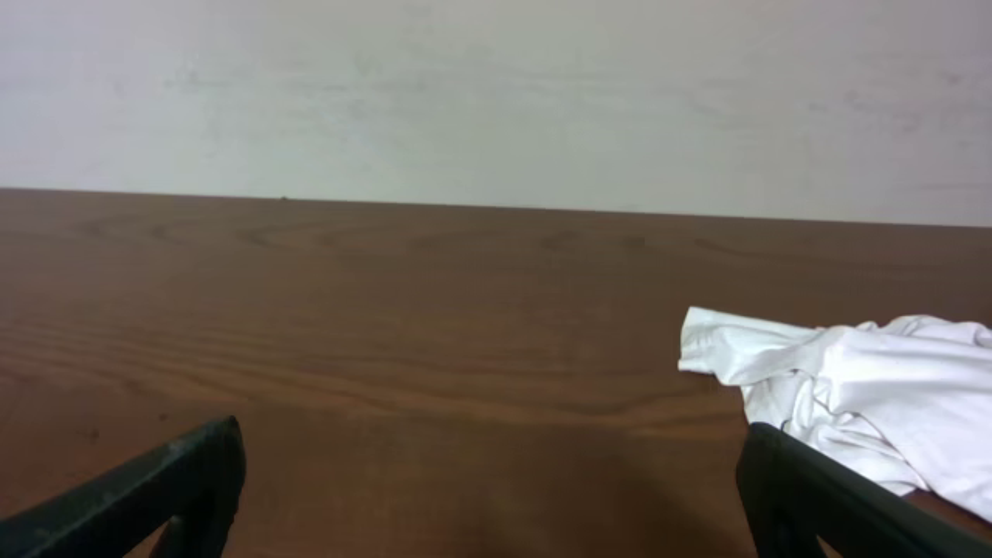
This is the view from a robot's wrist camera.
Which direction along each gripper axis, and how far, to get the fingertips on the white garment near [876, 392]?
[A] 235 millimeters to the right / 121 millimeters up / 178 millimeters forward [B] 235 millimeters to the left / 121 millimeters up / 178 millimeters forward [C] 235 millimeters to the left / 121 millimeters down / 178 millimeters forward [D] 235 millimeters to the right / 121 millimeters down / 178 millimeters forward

D

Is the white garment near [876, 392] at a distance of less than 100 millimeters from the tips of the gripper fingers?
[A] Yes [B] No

B

